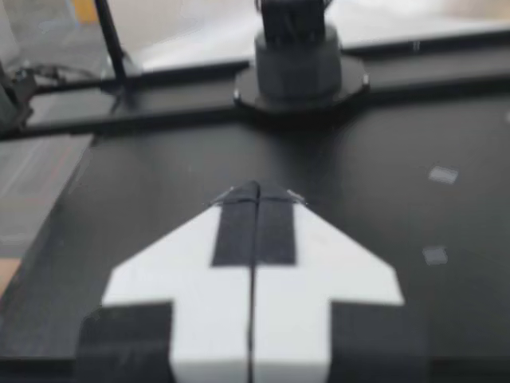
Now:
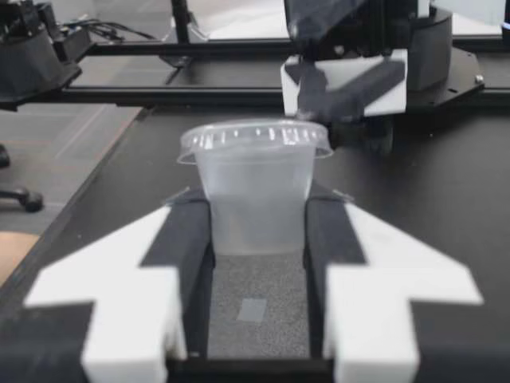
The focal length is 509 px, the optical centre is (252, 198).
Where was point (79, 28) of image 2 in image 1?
[25, 73]
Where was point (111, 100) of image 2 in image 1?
[65, 131]
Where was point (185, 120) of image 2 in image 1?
[133, 142]
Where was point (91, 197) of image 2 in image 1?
[65, 213]
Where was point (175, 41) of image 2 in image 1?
[113, 76]
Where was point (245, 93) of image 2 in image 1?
[181, 113]
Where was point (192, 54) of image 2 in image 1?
[130, 85]
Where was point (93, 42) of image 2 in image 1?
[39, 85]
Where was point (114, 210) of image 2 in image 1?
[87, 220]
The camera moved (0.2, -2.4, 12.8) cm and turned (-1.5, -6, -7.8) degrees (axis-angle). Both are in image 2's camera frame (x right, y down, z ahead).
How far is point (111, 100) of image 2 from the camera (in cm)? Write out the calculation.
In image 1: (65, 131)
Lens distortion: small
Without the rotation = (65, 131) rotated by (1.5, 6, 7.8) degrees = (134, 99)
Disparity in x = 134 - 111 = 23 px
Pixels from centre = 134 - 252 = -118 px
Depth = (focal length * move right - pixels from centre * move ahead) / disparity = (509 * 0.2 - (-118) * 12.8) / 23 = (101.8 - (-1510.4)) / 23 = 1612.2 / 23 = 70.1 cm
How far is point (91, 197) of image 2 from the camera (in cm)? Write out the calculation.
In image 1: (65, 213)
Lens distortion: small
Without the rotation = (65, 213) rotated by (1.5, 6, 7.8) degrees = (124, 178)
Disparity in x = 124 - 91 = 33 px
Pixels from centre = 124 - 252 = -128 px
Depth = (focal length * move right - pixels from centre * move ahead) / disparity = (509 * 0.2 - (-128) * 12.8) / 33 = (101.8 - (-1638.4)) / 33 = 1740.2 / 33 = 52.7 cm
